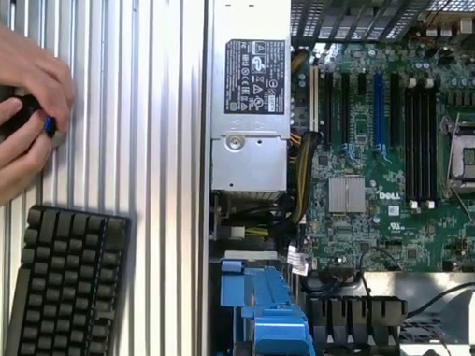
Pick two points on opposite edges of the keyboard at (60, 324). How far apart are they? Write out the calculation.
Real size: about 11.8 cm
Endpoints: (11, 316), (109, 332)
Apparent size = sqrt((109 - 11)^2 + (332 - 316)^2) = 99 px
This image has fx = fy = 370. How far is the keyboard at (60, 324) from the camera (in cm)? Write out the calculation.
Depth = focal length * real size / apparent size = 370 * 11.8 / 99 = 44.1 cm
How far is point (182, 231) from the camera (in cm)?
47.0
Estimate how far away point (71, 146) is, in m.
0.472
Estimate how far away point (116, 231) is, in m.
0.439
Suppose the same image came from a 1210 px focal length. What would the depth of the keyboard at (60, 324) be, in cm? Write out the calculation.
Depth = focal length * real size / apparent size = 1210 * 11.8 / 99 = 144.2 cm
